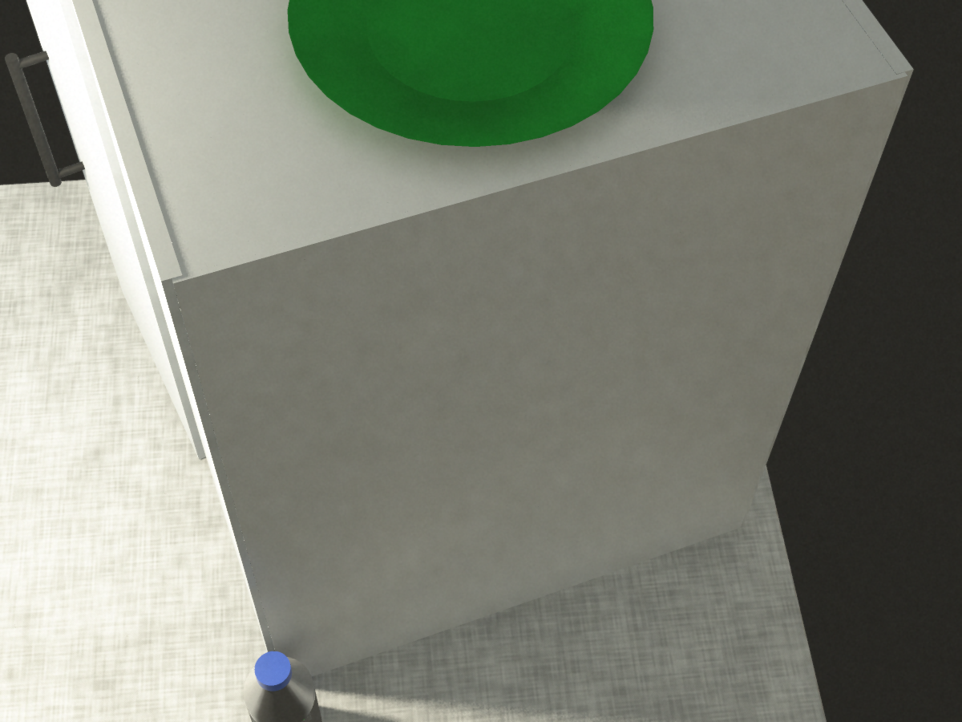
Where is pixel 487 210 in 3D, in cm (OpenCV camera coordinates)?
(0.4, -9.1, 86.6)

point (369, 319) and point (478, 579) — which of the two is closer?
point (369, 319)

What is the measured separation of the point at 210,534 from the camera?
1434 millimetres

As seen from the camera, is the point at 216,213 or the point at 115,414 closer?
the point at 216,213

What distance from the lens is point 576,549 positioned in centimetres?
133.8

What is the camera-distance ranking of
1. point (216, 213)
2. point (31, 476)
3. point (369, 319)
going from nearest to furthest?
point (216, 213)
point (369, 319)
point (31, 476)

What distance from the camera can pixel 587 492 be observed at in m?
1.245

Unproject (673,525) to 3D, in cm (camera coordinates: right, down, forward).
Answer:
(18.6, 15.9, 137.9)

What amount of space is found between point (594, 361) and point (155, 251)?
0.367 meters

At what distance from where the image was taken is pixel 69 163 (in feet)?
9.259

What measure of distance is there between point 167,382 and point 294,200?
65.5 cm

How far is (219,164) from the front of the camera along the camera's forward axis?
0.863 meters

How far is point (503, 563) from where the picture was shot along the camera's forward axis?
4.275 ft

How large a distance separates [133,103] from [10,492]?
2.265 ft

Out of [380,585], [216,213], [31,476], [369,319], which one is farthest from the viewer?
[31,476]

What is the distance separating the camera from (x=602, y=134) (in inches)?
34.70

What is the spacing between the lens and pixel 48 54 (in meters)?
1.238

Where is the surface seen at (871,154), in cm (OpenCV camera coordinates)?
(26.5, -14.0, 97.2)

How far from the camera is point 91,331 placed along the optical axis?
5.138 ft

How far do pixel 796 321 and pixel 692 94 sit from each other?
11.42 inches

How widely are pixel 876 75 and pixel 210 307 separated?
0.445m

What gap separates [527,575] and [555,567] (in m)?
0.029

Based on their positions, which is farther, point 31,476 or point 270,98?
point 31,476
